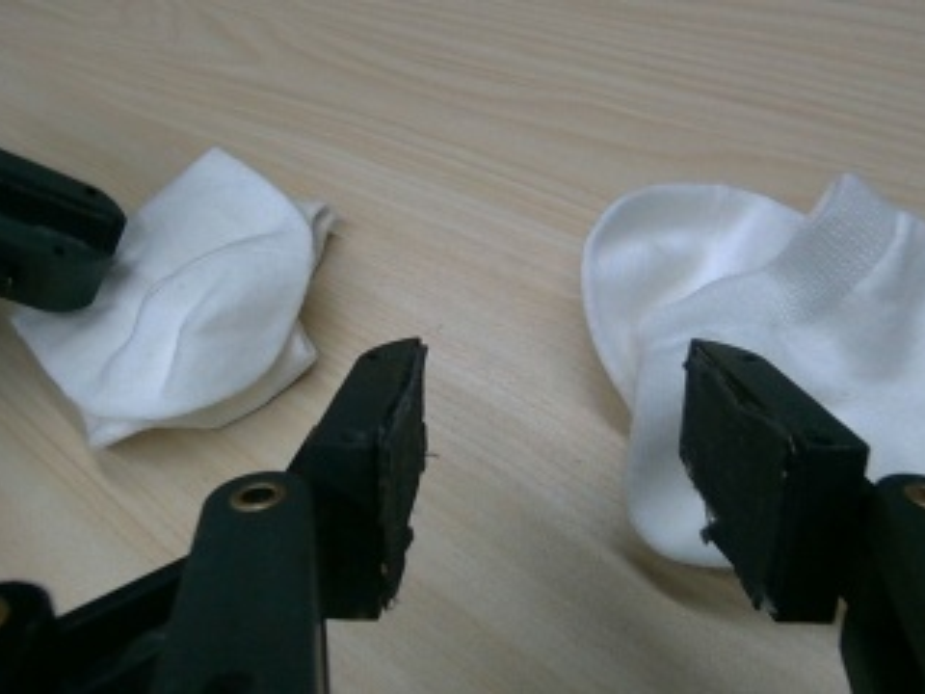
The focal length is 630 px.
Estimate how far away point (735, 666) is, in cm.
11.9
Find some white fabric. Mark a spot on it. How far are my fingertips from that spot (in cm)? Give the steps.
Where the fingertips would meet: at (548, 383), depth ≈ 11.2 cm
White fabric: at (186, 345), depth ≈ 15.8 cm
Ahead = object depth − fingertip depth = 15.8 − 11.2 = 4.6 cm
Right of the fingertips ≈ -8.8 cm
Down from the fingertips ≈ -0.7 cm
Straight-line distance = √(ahead² + right² + down²) = √(4.6² + (-8.8)² + (-0.7)²) = 10.0 cm
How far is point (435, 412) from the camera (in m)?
0.16
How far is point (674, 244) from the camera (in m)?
0.16
